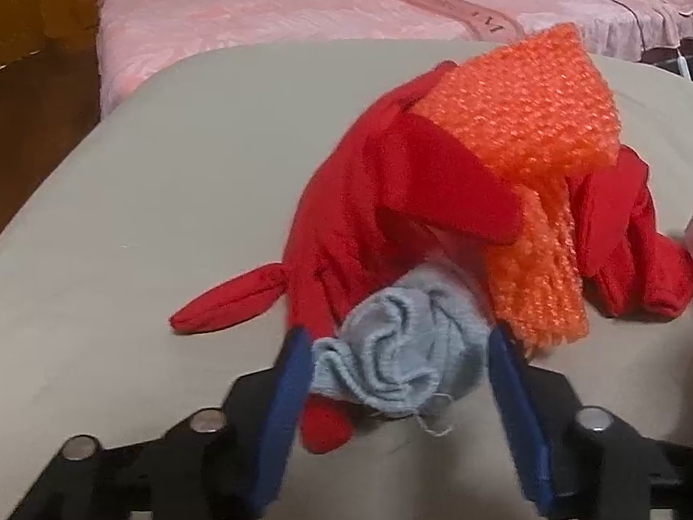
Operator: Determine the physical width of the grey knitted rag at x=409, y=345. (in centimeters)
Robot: Around 3.7 centimeters
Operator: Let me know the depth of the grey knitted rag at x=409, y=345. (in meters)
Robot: Around 0.128 meters
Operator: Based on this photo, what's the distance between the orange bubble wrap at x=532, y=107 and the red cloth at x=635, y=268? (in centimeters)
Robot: Around 8.9 centimeters
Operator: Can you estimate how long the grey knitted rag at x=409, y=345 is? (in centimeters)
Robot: Around 5.2 centimeters
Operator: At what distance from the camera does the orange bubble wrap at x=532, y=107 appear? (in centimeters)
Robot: Around 15.1 centimeters
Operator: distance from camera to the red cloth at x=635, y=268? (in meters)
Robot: Around 0.181 meters
